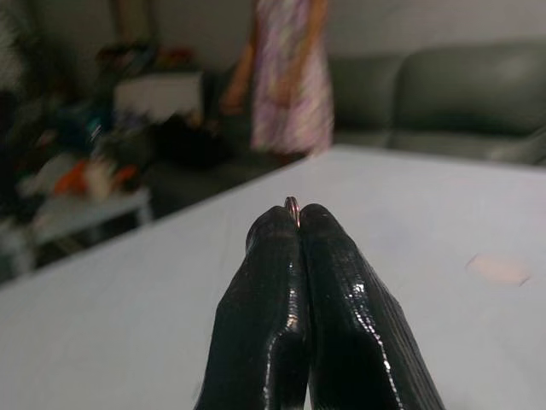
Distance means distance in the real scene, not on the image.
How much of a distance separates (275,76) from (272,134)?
18.5cm

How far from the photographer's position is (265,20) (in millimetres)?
1084

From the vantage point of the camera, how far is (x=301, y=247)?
7.6 centimetres

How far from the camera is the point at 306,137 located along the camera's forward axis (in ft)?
3.637

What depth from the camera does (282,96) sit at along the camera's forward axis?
1097mm

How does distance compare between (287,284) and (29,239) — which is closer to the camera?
(287,284)

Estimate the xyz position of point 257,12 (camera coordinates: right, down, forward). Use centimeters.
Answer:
(-4.6, -60.9, 110.9)

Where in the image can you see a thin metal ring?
(293, 205)

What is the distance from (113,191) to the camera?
0.942 metres

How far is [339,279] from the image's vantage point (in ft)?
0.209

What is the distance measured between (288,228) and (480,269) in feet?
1.015

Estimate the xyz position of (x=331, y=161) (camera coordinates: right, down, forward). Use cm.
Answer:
(14.4, -9.2, 82.0)

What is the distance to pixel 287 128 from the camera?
43.86 inches

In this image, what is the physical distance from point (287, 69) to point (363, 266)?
1.108 metres

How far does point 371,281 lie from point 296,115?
1071 millimetres

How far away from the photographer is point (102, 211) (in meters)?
0.888

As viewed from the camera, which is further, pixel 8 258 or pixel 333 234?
pixel 8 258
